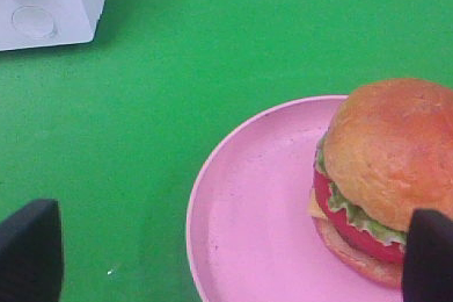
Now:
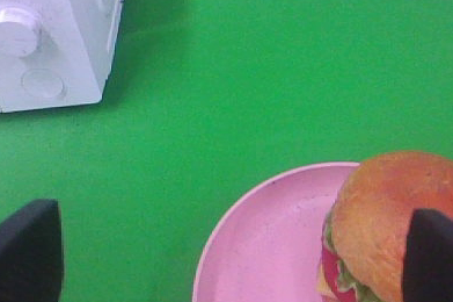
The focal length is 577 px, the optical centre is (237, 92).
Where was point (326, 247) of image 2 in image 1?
[318, 172]
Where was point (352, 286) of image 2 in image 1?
[343, 205]
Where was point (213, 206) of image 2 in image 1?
[206, 140]
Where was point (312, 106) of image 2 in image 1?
[305, 44]
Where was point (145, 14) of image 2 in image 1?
out of view
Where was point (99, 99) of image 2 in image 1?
[90, 38]
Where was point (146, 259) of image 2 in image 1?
[140, 191]
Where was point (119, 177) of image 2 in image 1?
[112, 114]
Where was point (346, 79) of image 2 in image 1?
[341, 18]
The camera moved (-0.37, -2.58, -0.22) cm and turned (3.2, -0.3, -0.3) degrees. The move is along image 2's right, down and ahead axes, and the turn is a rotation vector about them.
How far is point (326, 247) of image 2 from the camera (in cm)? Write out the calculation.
In image 1: (318, 172)
Lens distortion: small
Corrected for the turn = (318, 172) rotated by (-3.2, 0.3, 0.3) degrees = (321, 206)
Disparity in y = 206 - 247 = -41 px
Pixels from centre = 206 - 92 = 114 px
Depth = (focal length * move down - pixels from centre * move ahead) / disparity = (577 * (-2.58) - 114 * (-0.22)) / (-41) = (-1488.66 - (-25.08)) / (-41) = -1463.58 / (-41) = 35.7 cm
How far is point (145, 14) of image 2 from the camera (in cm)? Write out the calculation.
In image 1: out of view, so can't triangulate
Depth ~ 64.9 cm
